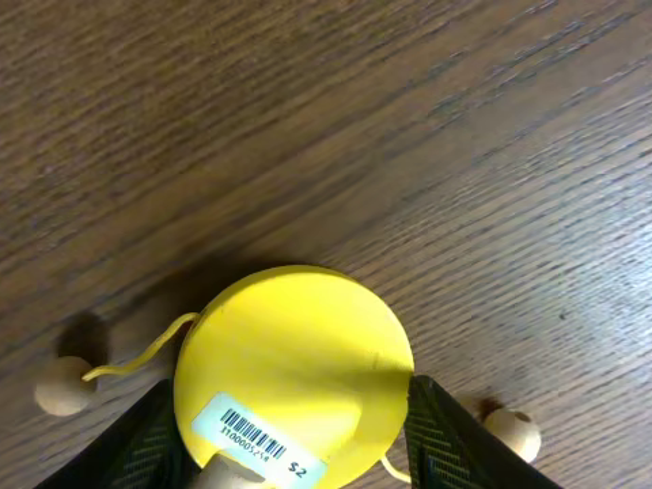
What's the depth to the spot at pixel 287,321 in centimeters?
~8.6 centimeters

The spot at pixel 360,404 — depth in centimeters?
~8.9 centimeters

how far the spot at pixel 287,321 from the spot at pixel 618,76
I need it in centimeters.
~8.8 centimeters

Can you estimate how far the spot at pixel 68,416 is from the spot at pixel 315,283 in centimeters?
~6.6 centimeters

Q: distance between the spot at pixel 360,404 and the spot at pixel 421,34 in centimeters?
~7.7 centimeters

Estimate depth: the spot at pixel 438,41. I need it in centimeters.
~9.3 centimeters

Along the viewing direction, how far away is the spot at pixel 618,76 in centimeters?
~9.8 centimeters

